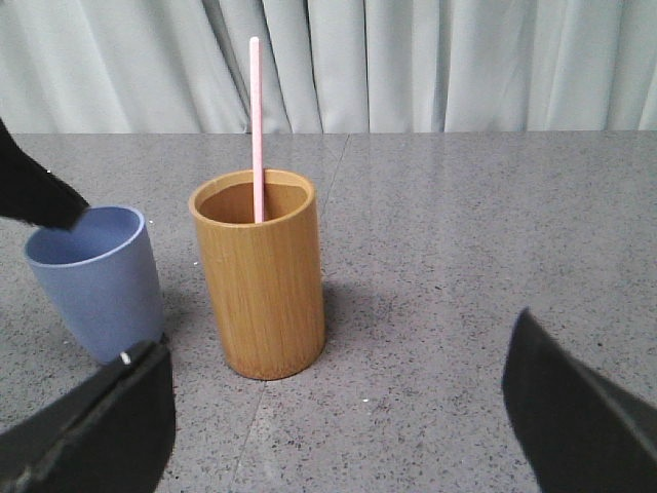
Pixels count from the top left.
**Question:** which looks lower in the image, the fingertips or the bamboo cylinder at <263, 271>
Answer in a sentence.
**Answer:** The fingertips are lower in the image.

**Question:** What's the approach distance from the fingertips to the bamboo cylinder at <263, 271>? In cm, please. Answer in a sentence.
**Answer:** To be level with the bamboo cylinder at <263, 271>, the gripper must still advance 18.3cm.

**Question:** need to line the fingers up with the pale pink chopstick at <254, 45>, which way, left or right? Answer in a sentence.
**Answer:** The pale pink chopstick at <254, 45> lies to the gripper's left.

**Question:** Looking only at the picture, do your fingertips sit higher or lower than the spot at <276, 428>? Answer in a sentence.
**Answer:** In the picture, the fingertips appear higher than the spot at <276, 428>.

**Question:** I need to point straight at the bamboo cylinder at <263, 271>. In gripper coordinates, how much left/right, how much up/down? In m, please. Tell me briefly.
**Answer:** Move 0.042m to the left and 0.059m down.

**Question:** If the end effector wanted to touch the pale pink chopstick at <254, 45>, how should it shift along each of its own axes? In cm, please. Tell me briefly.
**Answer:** Shift 5.2cm to the left, 7.0cm up and 26.3cm forward.

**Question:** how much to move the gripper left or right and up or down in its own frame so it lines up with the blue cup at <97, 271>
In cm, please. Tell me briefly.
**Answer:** Move the gripper 15.1cm to the left and 6.6cm down.

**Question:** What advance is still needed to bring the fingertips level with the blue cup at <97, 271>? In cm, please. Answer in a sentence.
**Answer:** The forward offset of the blue cup at <97, 271> from the gripper's fingertips along the approach axis is 19.8cm.

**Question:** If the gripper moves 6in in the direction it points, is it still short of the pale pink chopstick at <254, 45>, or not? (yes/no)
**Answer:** yes

